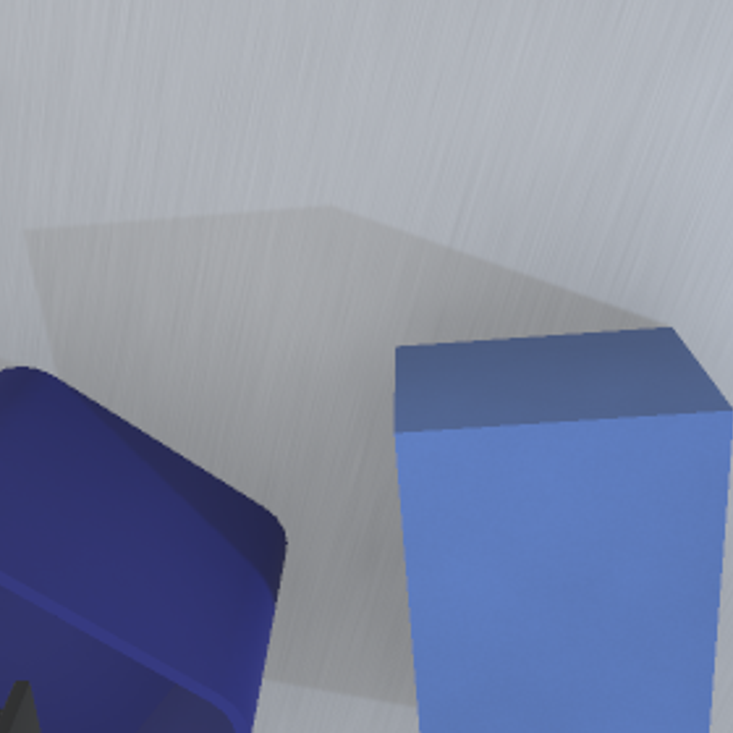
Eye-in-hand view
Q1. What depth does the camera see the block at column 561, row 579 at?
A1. 0.155 m.

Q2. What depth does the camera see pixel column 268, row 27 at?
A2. 0.161 m.

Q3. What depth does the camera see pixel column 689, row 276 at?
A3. 0.174 m.

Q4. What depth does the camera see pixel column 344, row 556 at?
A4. 0.198 m.

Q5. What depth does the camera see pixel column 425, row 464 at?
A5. 0.148 m.

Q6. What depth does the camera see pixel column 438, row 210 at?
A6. 0.171 m.

